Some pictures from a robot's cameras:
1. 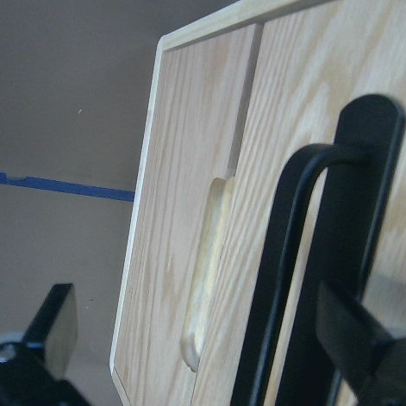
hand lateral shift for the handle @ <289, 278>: right by 3.3 cm
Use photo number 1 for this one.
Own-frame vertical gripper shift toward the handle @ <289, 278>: up
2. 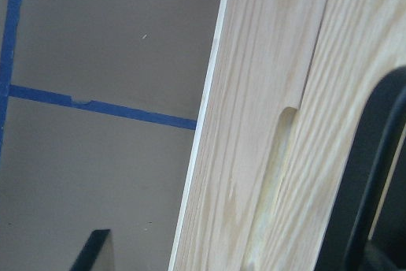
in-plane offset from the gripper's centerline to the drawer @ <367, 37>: right by 6.6 cm and up by 8.7 cm
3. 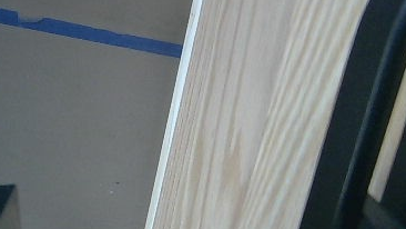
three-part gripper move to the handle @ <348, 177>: right by 4.1 cm, up by 2.0 cm and back by 2.9 cm
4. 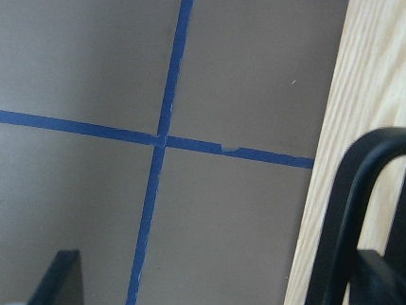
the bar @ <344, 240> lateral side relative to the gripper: right
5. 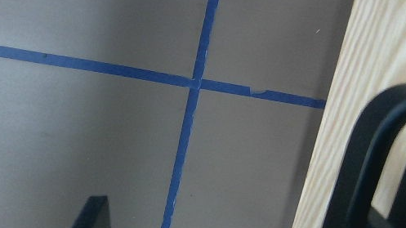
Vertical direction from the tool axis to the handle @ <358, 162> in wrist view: up
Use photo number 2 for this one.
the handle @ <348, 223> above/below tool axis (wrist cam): up by 2.2 cm
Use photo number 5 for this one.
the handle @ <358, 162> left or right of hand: right
